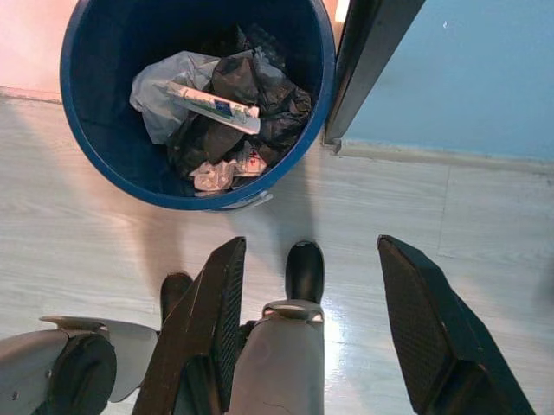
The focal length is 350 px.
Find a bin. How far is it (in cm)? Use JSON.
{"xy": [114, 38], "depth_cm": 41.7}
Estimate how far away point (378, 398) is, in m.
0.631
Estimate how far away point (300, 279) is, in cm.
61.7
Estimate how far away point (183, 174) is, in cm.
51.2
